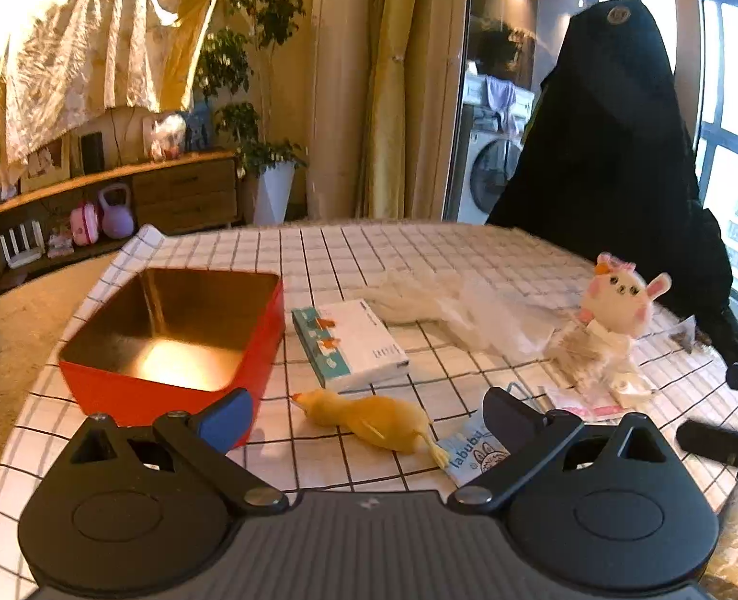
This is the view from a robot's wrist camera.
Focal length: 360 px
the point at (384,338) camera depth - 350 mm
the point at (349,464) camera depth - 247 mm
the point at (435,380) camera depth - 332 mm
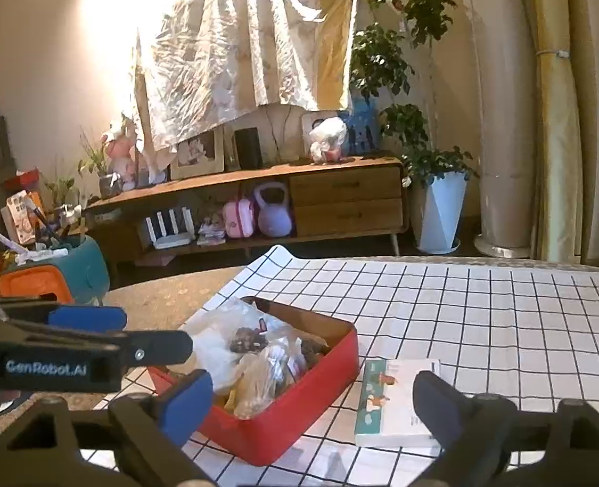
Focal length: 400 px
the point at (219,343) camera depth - 408 mm
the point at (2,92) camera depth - 2122 mm
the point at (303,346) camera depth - 407 mm
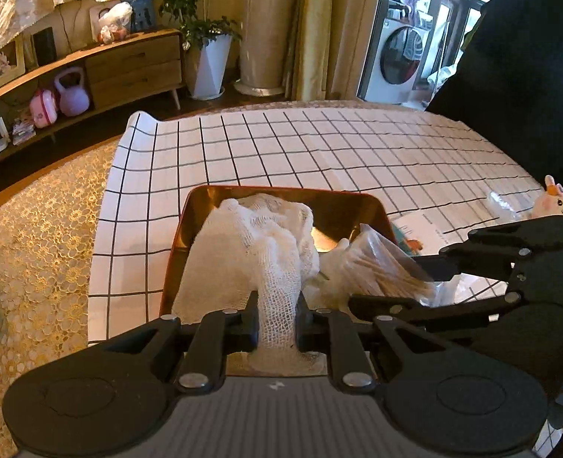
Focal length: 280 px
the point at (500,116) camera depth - 565 mm
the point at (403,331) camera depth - 84 mm
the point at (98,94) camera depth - 1062 mm
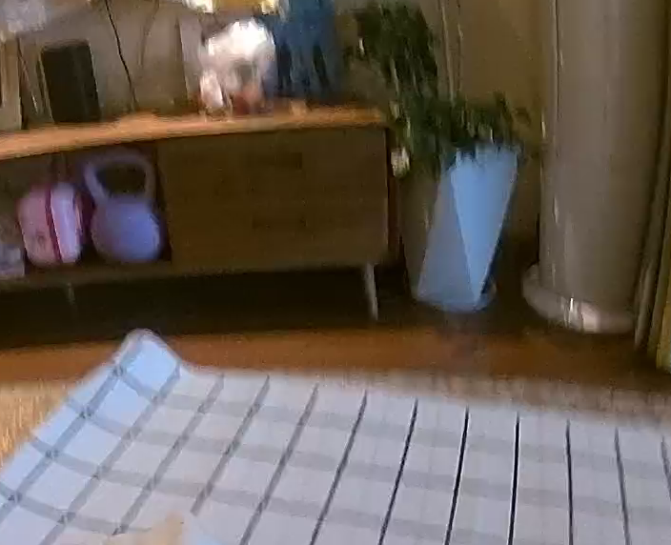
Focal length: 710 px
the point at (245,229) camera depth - 1604 mm
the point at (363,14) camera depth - 1653 mm
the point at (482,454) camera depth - 465 mm
